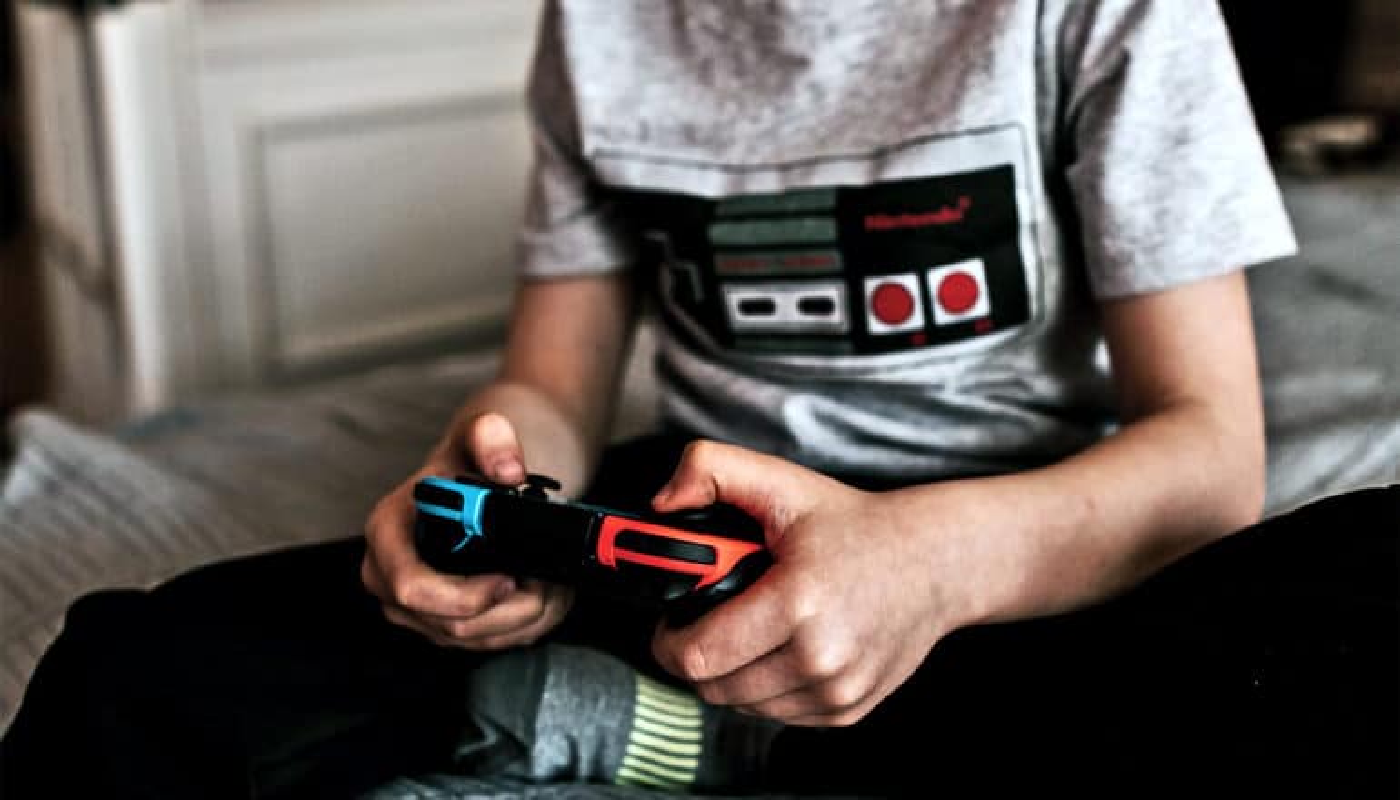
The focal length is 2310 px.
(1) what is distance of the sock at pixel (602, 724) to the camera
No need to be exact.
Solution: Somewhere near 100 centimetres.
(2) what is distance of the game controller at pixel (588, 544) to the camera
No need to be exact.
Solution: Somewhere near 88 centimetres.
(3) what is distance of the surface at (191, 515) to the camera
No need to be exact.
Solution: Somewhere near 127 centimetres.
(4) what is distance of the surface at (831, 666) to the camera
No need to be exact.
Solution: Somewhere near 87 centimetres.
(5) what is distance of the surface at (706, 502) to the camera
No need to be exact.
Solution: Somewhere near 90 centimetres.
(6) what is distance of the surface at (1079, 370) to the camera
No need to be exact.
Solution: Somewhere near 110 centimetres.
